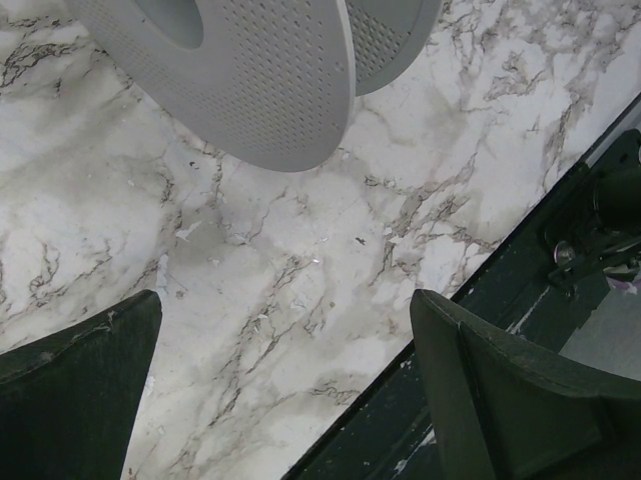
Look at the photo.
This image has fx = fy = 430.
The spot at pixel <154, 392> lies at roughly 26.4 cm from the camera.
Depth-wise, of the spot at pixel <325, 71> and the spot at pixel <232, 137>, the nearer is the spot at pixel <325, 71>.
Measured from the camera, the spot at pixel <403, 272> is 35.1 cm away.
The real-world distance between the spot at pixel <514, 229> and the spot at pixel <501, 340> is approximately 34.3 cm.
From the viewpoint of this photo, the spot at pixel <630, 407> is 5.2 cm away.
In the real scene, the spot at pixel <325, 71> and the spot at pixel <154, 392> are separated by 21.9 cm, point to point.
